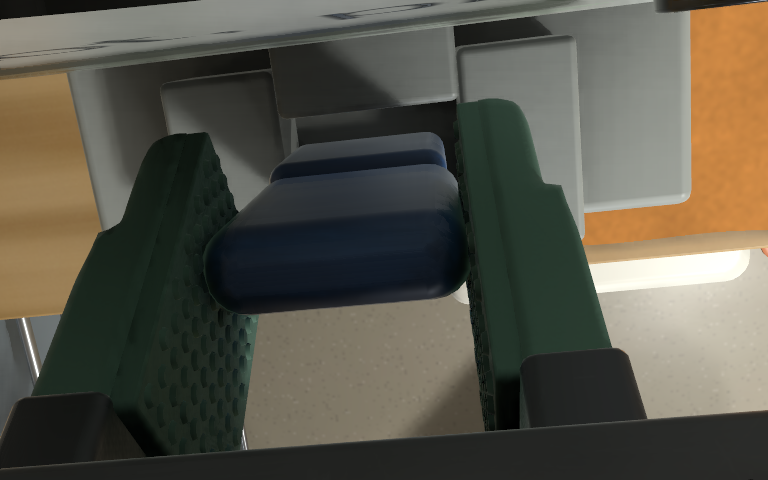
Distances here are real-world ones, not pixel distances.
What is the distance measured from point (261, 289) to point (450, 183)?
0.042m

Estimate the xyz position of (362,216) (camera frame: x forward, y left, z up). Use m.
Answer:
(0.106, 0.003, 0.003)

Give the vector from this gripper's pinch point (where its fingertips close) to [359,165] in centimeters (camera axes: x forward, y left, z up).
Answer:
(1.4, -0.1, 0.8)

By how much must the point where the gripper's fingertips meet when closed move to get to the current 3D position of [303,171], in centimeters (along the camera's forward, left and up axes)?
(1.5, 1.0, 0.7)

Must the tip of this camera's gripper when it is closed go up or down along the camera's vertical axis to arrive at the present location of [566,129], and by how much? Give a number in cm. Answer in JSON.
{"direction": "up", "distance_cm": 1.9}

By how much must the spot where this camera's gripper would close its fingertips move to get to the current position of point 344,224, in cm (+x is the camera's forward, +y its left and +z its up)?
(-2.6, -0.1, -0.5)

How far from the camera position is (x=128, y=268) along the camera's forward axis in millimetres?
97

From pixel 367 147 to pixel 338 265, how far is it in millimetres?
57

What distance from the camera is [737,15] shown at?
35.3 centimetres

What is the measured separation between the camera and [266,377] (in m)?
1.418

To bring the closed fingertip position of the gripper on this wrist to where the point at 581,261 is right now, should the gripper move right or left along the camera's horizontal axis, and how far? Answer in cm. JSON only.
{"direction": "right", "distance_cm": 3.0}

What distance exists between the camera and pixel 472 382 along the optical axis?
4.588 feet

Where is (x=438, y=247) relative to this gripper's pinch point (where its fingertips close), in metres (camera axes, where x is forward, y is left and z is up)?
(-0.029, -0.014, -0.008)

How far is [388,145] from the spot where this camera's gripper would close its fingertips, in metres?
0.028

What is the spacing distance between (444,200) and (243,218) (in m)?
0.031

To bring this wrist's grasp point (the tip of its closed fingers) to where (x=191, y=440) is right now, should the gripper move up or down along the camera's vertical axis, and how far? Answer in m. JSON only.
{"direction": "down", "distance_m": 0.034}

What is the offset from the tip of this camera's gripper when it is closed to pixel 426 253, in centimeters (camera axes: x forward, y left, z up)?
(-2.9, -1.2, -0.9)

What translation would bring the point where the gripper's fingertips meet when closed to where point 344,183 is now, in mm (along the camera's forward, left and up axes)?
(0, 1, 3)

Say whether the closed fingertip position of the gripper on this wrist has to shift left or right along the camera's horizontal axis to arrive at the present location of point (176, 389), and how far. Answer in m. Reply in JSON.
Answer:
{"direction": "left", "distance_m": 0.020}

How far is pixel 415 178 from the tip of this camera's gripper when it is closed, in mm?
13
